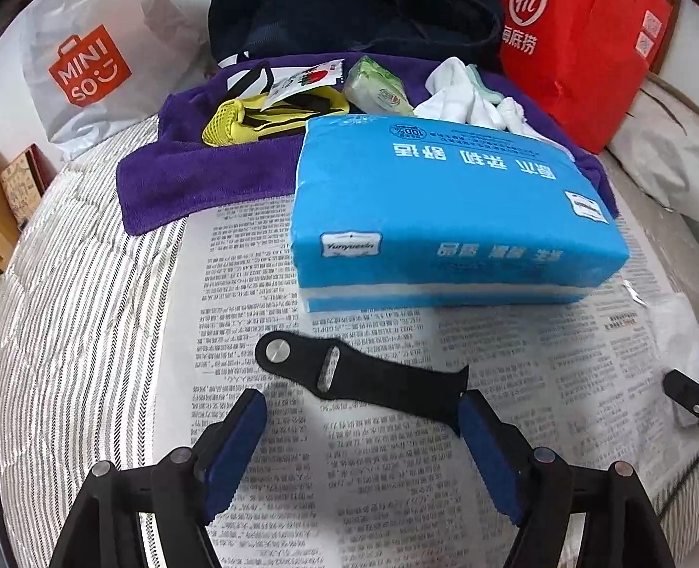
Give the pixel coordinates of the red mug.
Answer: can't see any red mug
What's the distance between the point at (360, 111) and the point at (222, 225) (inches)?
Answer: 5.3
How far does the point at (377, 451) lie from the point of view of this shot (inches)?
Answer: 4.2
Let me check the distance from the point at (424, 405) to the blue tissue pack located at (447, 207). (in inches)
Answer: 3.1
